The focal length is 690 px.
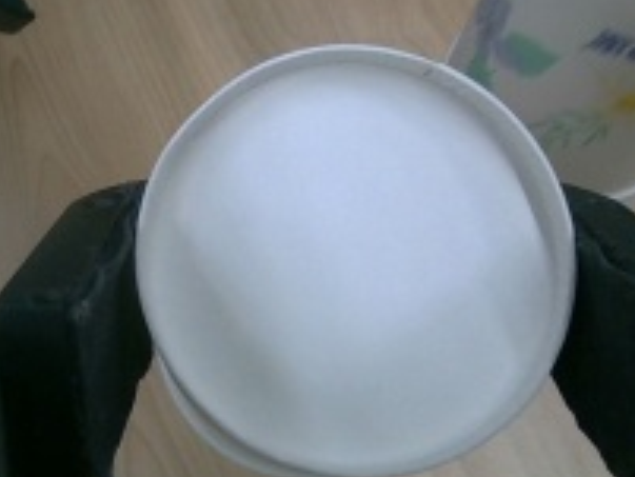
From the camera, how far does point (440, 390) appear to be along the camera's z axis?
8.5 centimetres

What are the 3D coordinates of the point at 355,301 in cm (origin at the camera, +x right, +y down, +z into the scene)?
(0.5, 0.8, 8.6)

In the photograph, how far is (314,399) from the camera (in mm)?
84

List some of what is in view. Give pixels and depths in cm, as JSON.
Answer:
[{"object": "single white paper cup", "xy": [352, 276], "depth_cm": 8.7}]

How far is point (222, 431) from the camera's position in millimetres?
84

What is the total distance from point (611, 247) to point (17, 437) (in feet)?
0.23

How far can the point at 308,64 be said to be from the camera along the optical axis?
8.8 centimetres

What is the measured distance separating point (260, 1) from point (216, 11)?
2.3cm

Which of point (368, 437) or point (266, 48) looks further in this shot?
point (266, 48)

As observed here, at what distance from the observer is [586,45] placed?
14.8 cm

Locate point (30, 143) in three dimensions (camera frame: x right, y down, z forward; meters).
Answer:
(-0.135, -0.045, 0.314)

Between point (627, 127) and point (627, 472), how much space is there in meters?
0.11

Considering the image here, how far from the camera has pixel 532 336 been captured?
3.38 inches

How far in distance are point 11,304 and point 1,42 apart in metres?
0.32

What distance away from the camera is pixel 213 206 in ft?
0.28

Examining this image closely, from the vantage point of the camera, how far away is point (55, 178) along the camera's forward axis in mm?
307

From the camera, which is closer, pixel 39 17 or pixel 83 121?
pixel 83 121

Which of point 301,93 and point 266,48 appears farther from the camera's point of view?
point 266,48
